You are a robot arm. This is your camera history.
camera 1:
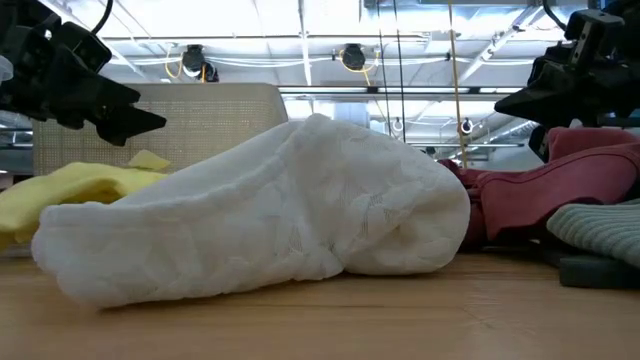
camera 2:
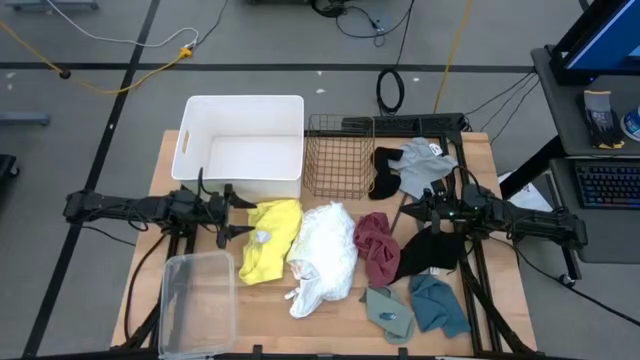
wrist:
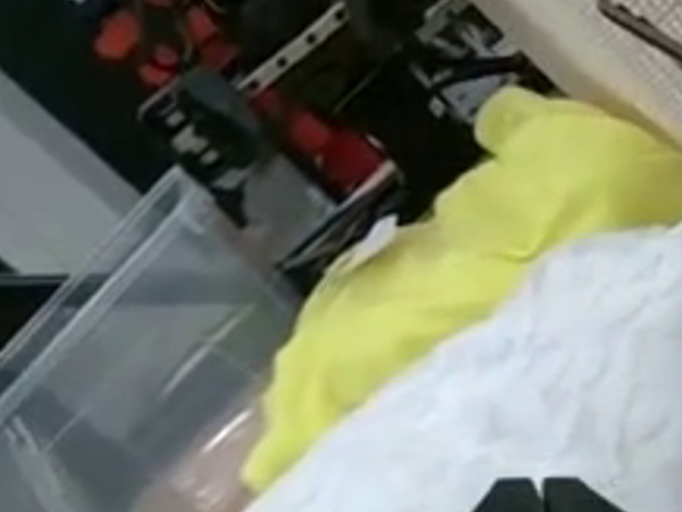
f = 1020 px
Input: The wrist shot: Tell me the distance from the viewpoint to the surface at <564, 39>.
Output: Approx. 43.9 centimeters.
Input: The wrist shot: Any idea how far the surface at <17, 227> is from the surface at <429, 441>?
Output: Approx. 526.7 centimeters.
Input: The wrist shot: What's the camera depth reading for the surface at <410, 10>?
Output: Approx. 55.5 centimeters.
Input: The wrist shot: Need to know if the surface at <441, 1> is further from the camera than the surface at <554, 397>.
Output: Yes.
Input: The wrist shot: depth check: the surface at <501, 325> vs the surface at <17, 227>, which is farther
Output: The surface at <17, 227>.
